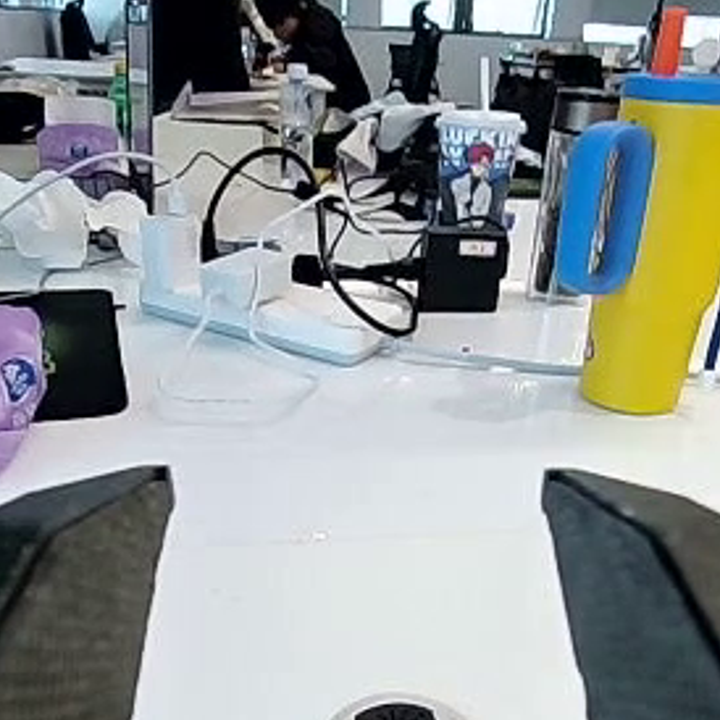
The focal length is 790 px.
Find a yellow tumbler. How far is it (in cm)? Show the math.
Location: (655, 180)
Edge pixels: (594, 401), (684, 77)
Apparent size = sqrt((684 - 594)^2 + (401 - 77)^2) = 336 px
Physical size ≈ 20.9 cm
Distance from the camera = focal length * physical size / apparent size = 790 * 20.9 / 336 = 49.1 cm
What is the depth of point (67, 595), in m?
0.071
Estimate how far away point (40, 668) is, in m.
0.066
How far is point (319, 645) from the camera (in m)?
0.323
